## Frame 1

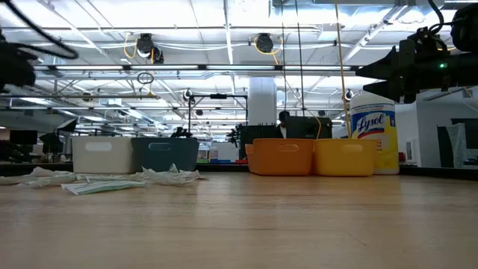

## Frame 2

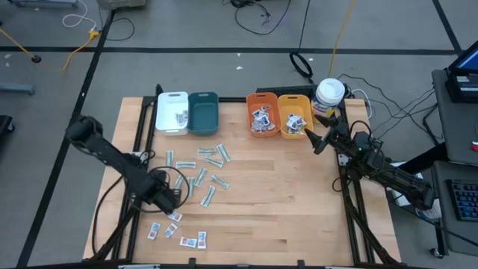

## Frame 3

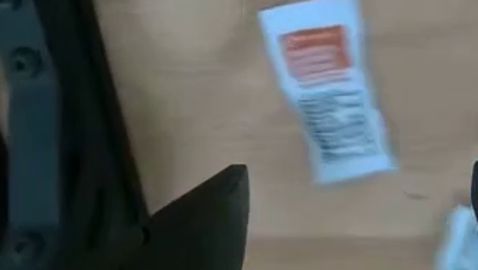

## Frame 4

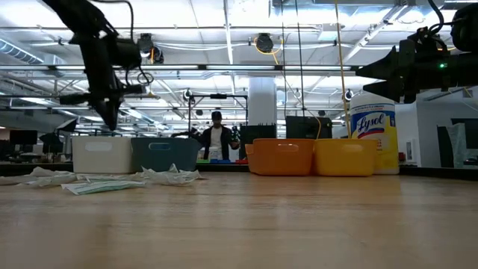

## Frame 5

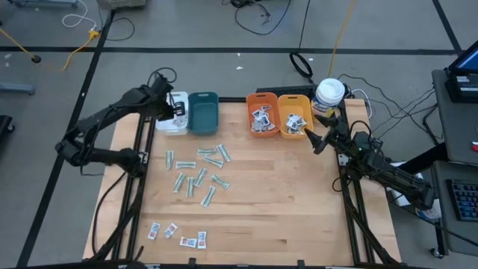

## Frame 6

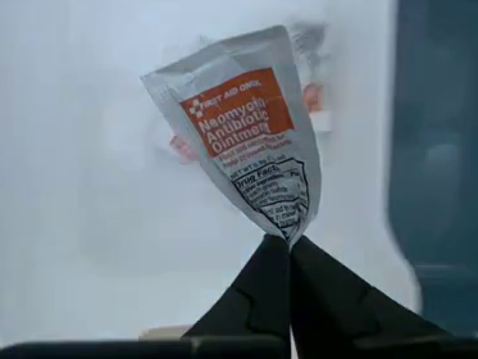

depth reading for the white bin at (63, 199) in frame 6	185 mm
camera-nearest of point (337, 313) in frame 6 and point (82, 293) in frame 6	point (337, 313) in frame 6
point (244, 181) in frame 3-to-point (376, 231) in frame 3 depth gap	66 mm
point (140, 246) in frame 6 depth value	194 mm
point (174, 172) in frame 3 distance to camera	184 mm
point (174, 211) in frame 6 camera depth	194 mm
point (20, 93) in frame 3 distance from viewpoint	151 mm
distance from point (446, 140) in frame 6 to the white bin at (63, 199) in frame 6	196 mm
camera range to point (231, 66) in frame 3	158 mm
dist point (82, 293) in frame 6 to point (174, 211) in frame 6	56 mm
